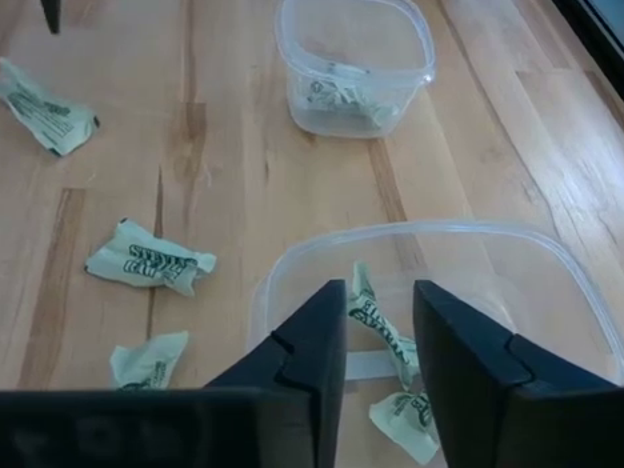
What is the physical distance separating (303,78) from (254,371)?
205mm

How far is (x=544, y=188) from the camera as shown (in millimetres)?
274

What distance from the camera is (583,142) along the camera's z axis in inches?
12.04

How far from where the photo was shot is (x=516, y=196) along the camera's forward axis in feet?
0.872

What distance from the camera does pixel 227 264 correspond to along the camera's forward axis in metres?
0.212

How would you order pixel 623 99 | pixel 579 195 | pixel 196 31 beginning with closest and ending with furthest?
1. pixel 579 195
2. pixel 196 31
3. pixel 623 99

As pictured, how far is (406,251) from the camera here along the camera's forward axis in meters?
0.231

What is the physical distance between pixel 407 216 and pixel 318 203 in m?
0.051

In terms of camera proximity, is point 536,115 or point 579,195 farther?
point 536,115

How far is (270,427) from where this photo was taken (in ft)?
0.117

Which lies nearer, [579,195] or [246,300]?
[246,300]

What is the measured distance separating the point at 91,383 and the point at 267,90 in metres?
0.192

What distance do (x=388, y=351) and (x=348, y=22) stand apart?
202mm

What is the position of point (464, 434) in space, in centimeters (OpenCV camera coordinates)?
(2.7, 3.6, 7.6)

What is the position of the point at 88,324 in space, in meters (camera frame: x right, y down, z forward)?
(-0.092, 0.037, 0.188)

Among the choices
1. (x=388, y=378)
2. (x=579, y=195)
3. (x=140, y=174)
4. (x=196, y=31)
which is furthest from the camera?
(x=196, y=31)

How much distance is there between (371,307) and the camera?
18.6 centimetres

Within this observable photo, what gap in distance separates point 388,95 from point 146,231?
14.5 centimetres

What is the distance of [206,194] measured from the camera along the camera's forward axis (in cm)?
23.2

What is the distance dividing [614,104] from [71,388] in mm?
416

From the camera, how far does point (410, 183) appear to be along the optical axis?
258 mm

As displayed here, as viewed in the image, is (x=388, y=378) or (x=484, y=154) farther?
(x=484, y=154)

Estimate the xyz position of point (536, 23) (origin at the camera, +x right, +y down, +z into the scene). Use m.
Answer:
(0.212, -0.199, 0.390)
